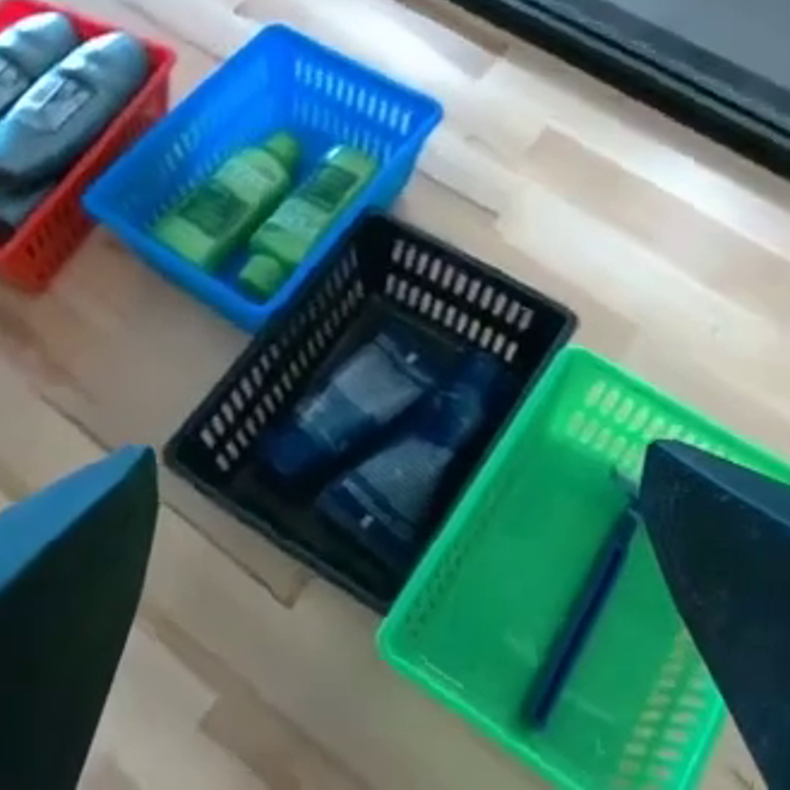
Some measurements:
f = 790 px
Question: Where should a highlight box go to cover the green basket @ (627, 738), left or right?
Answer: right

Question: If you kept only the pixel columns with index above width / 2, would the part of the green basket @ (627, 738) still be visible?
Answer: yes

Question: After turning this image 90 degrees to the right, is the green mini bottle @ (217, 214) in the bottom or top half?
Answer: top

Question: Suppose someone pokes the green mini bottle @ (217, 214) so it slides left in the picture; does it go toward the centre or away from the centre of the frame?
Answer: away from the centre

